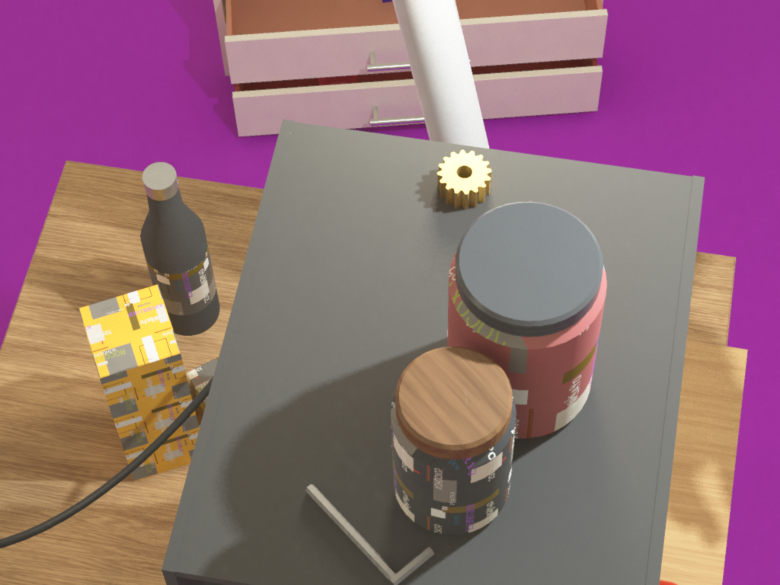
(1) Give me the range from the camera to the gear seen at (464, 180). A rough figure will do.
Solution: 1.1 m
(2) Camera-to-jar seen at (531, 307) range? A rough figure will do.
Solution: 0.9 m
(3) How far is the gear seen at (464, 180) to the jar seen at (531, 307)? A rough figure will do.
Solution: 0.2 m
